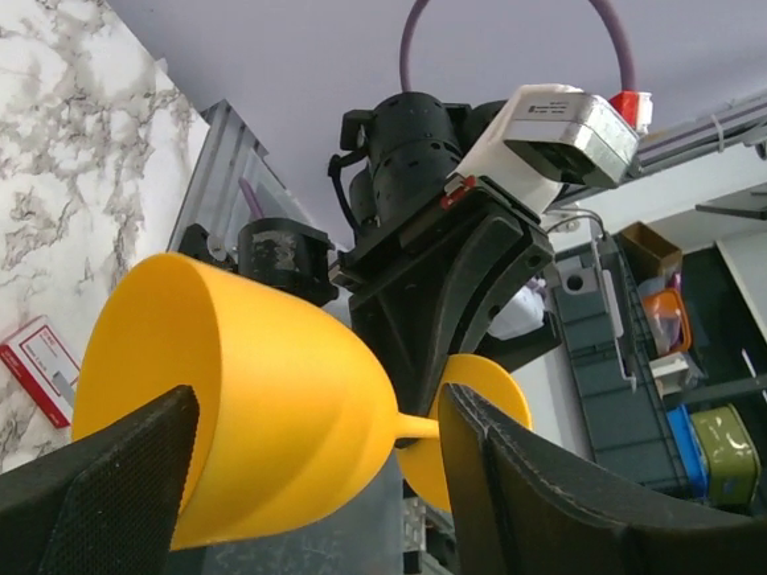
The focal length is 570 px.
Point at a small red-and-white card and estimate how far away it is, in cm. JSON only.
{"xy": [42, 369], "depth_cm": 37.3}
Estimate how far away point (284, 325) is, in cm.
16.4
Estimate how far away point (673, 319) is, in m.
2.443
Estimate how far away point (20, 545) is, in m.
0.066
